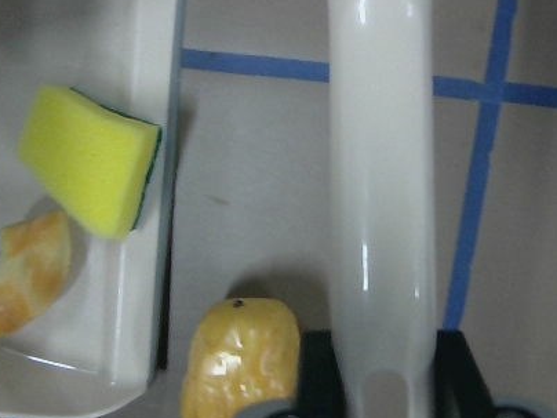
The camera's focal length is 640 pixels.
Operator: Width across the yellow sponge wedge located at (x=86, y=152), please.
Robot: 3 inches
